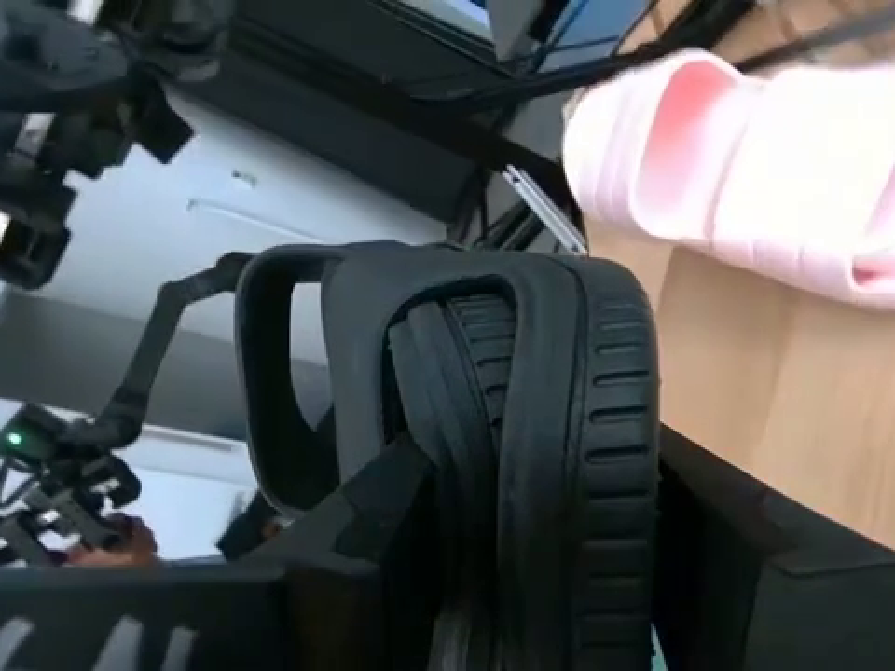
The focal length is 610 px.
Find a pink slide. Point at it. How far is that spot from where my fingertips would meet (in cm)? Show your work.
Where the fingertips would meet: at (540, 440), depth ≈ 10.9 cm
Pink slide: at (866, 183), depth ≈ 24.4 cm
Ahead = object depth − fingertip depth = 24.4 − 10.9 = 13.5 cm
Right of the fingertips ≈ 14.6 cm
Down from the fingertips ≈ -8.1 cm
Total distance = √(ahead² + right² + down²) = √(13.5² + 14.6² + (-8.1)²) = 21.5 cm
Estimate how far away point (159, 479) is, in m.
3.285
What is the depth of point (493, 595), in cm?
8.2
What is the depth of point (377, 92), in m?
0.693
